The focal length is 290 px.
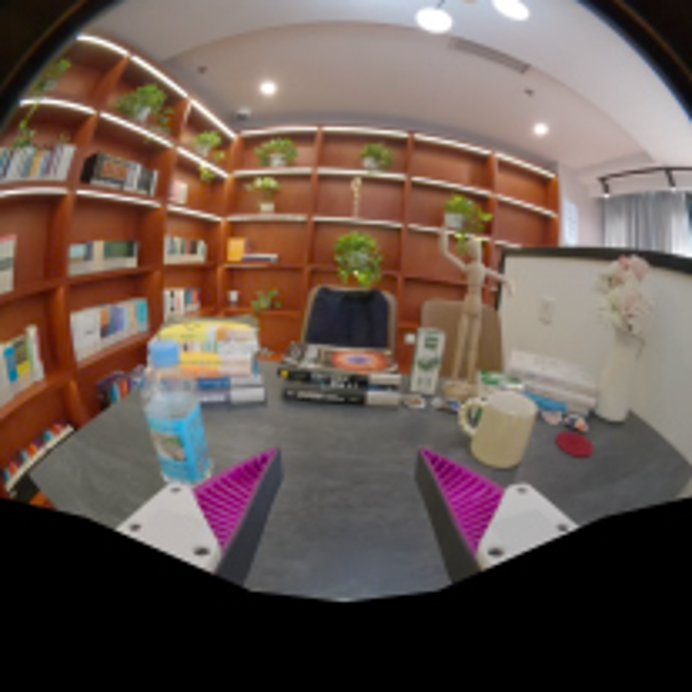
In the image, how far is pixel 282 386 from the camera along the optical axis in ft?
1.72

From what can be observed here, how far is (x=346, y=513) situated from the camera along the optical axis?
273 mm

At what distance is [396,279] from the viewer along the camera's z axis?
8.105 feet

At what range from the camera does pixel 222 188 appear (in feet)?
7.70

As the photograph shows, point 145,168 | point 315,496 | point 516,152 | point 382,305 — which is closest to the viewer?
point 315,496

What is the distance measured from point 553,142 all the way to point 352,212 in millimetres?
2051

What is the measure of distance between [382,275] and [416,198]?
0.78m

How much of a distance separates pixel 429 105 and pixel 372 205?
1.07 meters

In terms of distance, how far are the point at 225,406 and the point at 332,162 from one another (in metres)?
2.52

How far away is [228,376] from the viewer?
50.1 centimetres

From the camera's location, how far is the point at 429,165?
221.1 centimetres

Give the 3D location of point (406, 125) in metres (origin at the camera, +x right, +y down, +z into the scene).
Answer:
(0.537, -1.949, 1.995)

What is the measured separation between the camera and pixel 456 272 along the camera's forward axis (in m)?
2.46

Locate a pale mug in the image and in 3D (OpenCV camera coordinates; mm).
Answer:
(503, 426), at (206, 107, 334)

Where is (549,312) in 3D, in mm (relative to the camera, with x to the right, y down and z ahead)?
(792, -123, 926)

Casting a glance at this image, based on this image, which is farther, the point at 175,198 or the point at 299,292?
the point at 299,292

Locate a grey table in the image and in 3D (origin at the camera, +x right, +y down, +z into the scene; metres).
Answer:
(339,499), at (-0.007, 0.171, 0.293)

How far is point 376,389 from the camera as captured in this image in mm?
536

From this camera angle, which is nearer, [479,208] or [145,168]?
[145,168]

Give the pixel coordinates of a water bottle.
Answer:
(178, 419)
